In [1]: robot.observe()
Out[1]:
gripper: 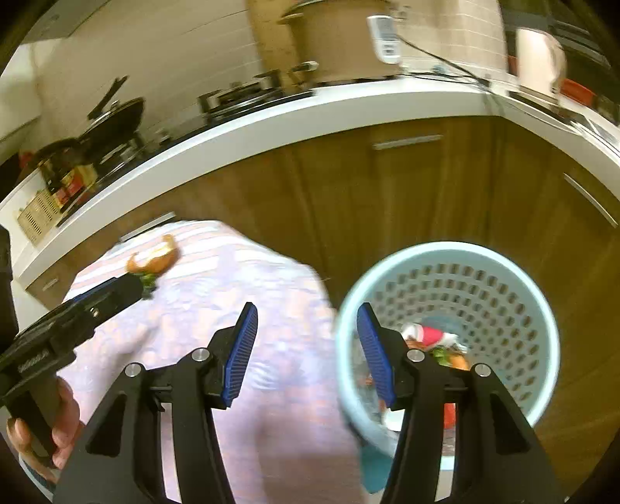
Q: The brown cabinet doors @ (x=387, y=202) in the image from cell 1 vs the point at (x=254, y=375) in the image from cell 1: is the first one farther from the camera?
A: Yes.
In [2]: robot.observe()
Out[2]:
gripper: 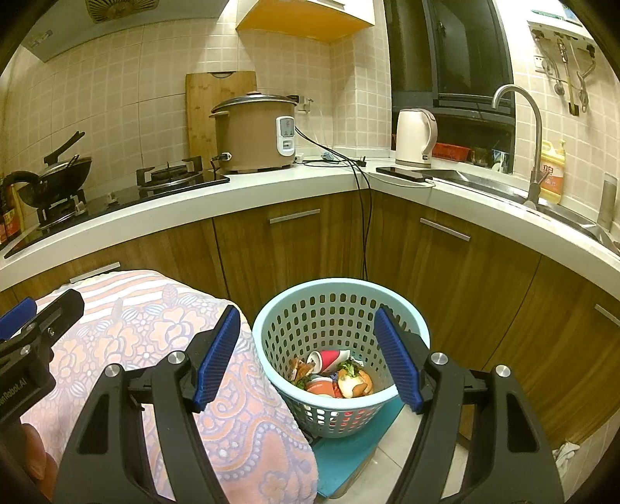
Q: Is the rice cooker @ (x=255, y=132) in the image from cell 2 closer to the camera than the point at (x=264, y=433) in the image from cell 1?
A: No.
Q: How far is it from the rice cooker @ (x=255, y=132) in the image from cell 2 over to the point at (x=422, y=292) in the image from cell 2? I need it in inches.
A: 25.6
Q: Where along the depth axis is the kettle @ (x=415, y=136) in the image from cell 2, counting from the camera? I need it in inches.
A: 31.0
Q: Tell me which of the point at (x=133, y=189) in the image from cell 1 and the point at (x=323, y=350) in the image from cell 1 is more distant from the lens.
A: point at (x=133, y=189) in the image from cell 1
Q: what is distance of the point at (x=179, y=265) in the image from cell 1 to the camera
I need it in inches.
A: 10.8
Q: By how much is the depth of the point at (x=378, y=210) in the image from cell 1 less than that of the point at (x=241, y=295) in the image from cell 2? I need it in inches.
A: 5.2
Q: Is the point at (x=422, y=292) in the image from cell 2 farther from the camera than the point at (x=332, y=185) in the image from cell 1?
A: Yes.
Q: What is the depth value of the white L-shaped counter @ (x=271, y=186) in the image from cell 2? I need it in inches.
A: 20.1
